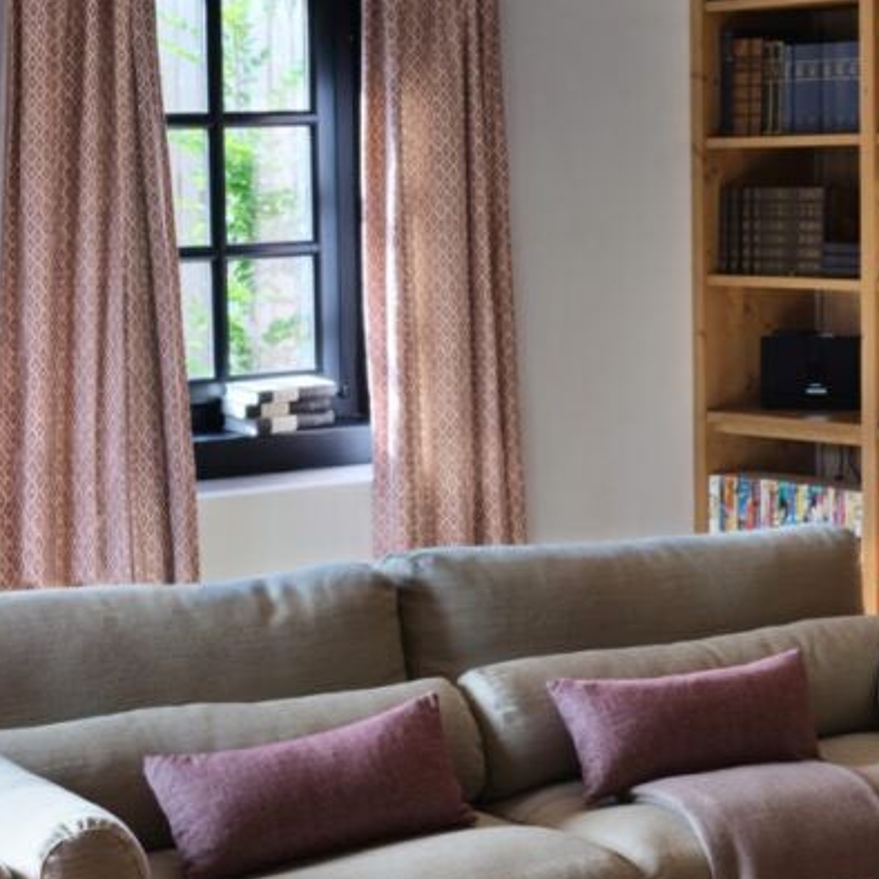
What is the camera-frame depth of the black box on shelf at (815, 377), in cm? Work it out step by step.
Edge pixels: (758, 372), (860, 372)
Real size parallel to the image plane: about 25.6 cm
Size in the image = 860 - 758 = 102 px
Focal length: about 2790 px
Depth = focal length * real size / size in the image = 2790 * 25.6 / 102 = 700.2 cm
